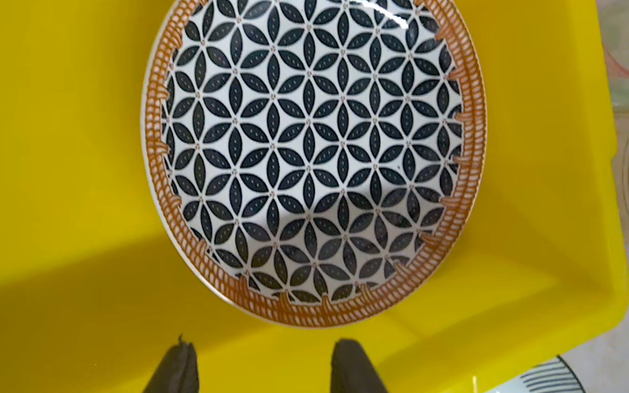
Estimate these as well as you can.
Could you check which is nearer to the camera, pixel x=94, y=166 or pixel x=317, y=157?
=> Pixel x=94, y=166
